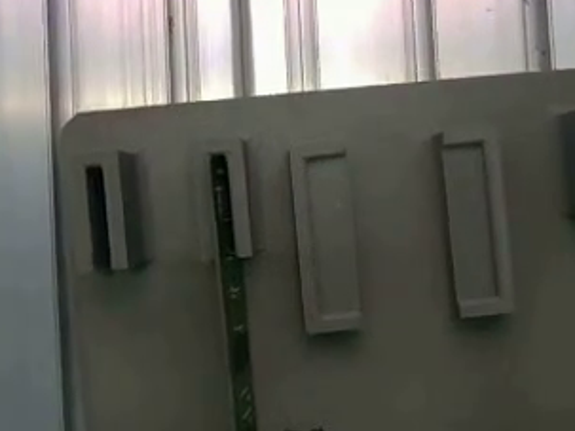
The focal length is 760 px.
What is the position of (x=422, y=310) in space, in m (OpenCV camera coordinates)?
(0.043, 0.030, 0.240)

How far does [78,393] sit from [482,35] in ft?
0.584

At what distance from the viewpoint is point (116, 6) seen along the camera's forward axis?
24.8 cm

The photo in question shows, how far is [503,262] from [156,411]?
4.64 inches

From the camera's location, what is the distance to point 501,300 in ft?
0.755

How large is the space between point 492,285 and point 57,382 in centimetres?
14.2

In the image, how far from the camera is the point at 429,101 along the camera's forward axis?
0.787 ft

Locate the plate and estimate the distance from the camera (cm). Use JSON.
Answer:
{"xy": [545, 335], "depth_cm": 24.1}

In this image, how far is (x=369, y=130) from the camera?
0.784ft

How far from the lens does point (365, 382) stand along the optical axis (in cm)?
24.1

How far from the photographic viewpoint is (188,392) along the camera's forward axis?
24.2 cm

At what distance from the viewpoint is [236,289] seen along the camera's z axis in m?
0.236

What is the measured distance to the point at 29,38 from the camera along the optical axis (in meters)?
0.249

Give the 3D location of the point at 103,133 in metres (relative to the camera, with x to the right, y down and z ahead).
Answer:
(-0.058, -0.026, 0.240)

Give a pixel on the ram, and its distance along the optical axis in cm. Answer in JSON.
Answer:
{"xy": [238, 335], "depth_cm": 23.8}
